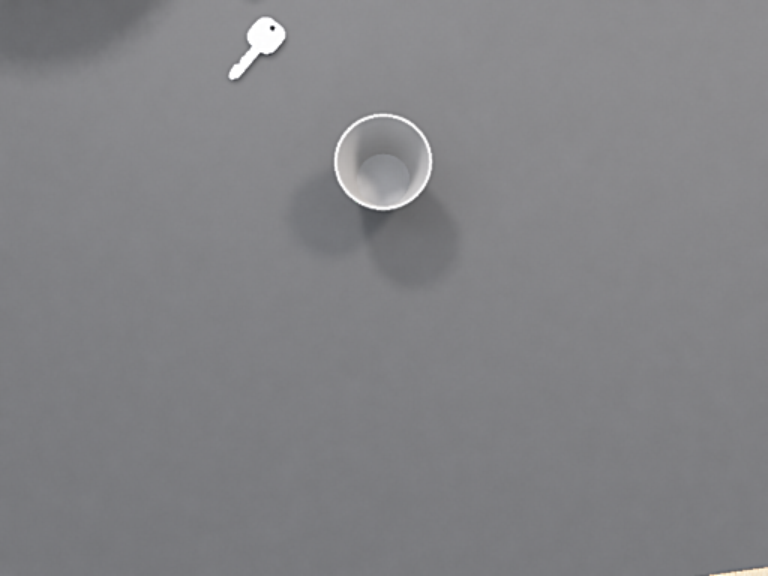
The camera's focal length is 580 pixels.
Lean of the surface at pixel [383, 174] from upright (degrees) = 90
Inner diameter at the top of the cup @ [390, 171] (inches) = 1.8
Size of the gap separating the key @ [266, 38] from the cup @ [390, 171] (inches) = 3.1
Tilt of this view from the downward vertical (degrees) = 5
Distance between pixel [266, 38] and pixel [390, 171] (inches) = 4.1
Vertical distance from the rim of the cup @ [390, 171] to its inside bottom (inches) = 1.4
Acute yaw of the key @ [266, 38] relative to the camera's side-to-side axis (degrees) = 51
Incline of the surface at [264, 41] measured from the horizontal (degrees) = 1
